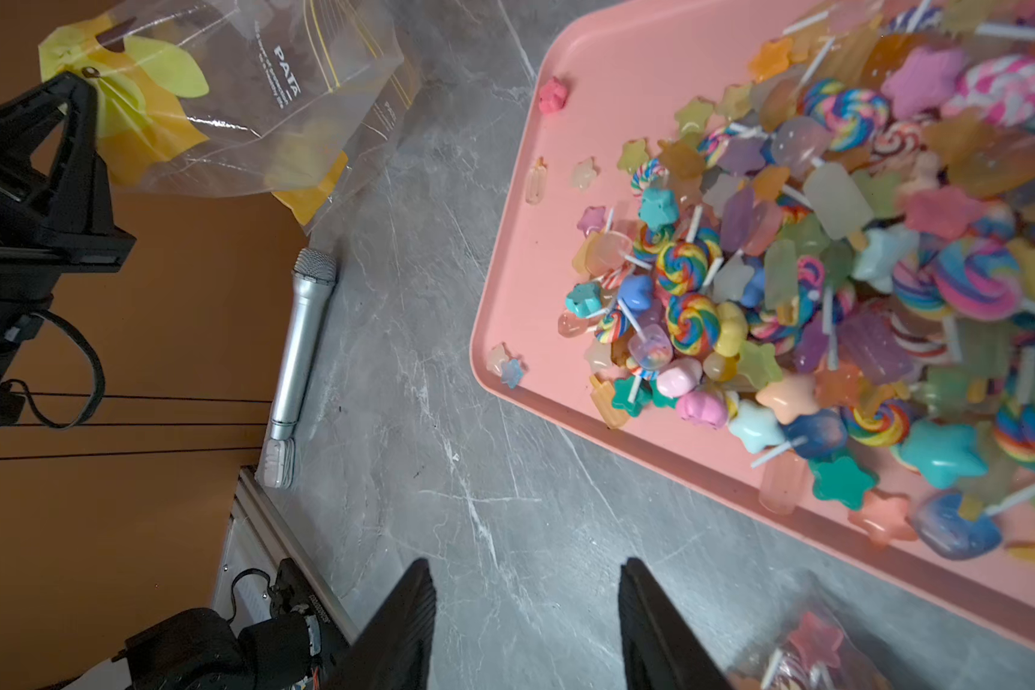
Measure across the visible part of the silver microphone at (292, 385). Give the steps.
Physical size ≈ 28.8 cm
Edges: (272, 486), (319, 251)
Size in the image = √((319 − 272)² + (486 − 251)²) = 240 px
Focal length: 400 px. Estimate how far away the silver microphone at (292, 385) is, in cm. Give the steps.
Depth = focal length × physical size ÷ size in the image = 400 × 28.8 ÷ 240 = 48.0 cm
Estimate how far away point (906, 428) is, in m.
0.16
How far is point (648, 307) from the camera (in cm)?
22.0
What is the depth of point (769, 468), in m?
0.19
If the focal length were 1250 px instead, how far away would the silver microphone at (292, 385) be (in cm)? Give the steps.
Depth = focal length × physical size ÷ size in the image = 1250 × 28.8 ÷ 240 = 150.0 cm
